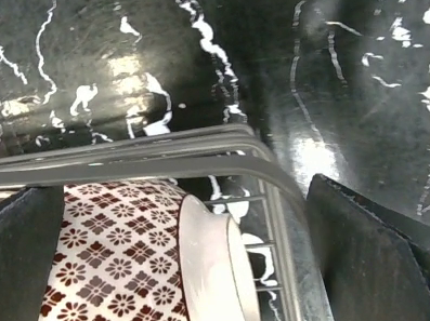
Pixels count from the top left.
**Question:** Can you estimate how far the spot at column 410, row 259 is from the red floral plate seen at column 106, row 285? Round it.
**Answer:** approximately 9 cm

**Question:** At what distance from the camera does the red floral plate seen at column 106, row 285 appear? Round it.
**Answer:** approximately 13 cm

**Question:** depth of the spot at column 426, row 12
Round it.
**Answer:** approximately 20 cm

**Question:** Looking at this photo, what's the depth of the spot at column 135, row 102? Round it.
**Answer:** approximately 23 cm

